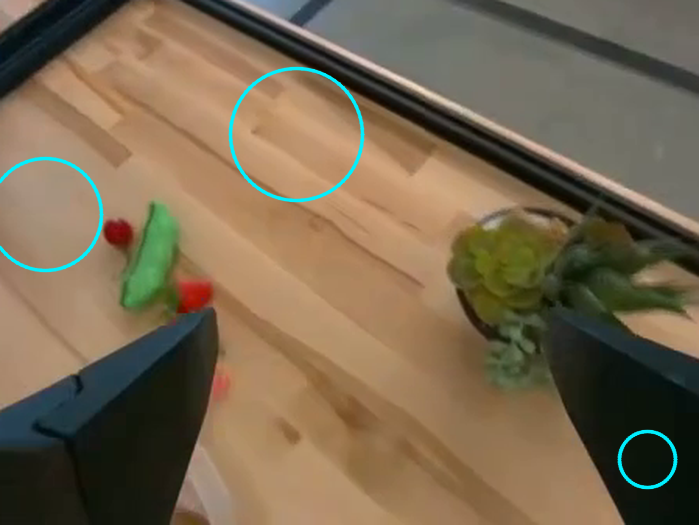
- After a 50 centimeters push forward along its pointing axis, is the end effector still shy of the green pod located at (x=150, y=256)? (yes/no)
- no
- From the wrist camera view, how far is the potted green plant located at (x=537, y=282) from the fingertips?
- ~22.8 centimeters
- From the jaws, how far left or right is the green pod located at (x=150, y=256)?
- 17.6 centimeters left
